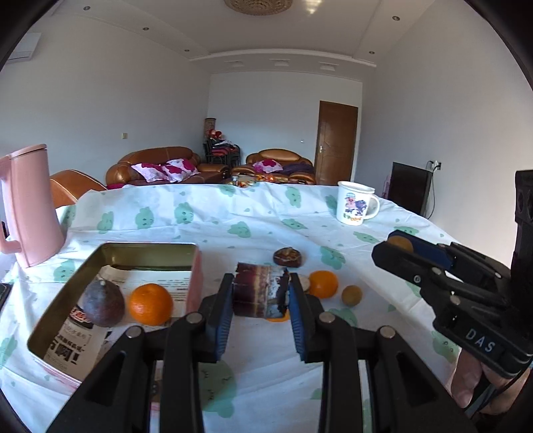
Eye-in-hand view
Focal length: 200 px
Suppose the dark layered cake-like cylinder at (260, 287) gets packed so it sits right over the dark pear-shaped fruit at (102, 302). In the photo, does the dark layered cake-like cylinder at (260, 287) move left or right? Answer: left
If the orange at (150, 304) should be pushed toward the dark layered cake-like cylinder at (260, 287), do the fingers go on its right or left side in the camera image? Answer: left
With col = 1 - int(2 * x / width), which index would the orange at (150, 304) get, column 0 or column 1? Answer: column 1
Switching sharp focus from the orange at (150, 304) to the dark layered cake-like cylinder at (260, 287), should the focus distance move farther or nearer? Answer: nearer
